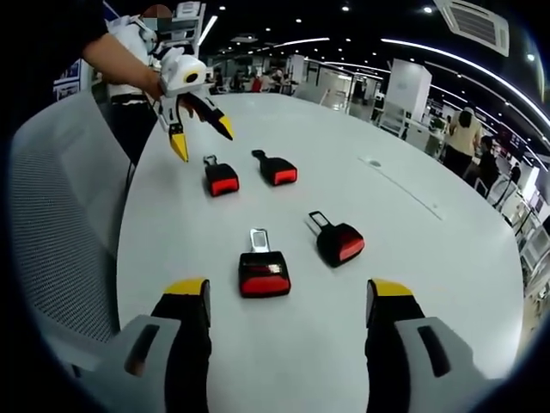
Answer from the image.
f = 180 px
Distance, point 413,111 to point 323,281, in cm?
503.0 centimeters.
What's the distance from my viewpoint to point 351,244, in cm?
21.0 centimeters.
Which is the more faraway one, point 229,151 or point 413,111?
Point 413,111.
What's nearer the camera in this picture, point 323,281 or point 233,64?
Point 323,281.
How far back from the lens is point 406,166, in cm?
54.4 centimeters.
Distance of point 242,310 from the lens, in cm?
15.8 centimeters.
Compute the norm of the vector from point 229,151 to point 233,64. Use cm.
687.3 centimeters.
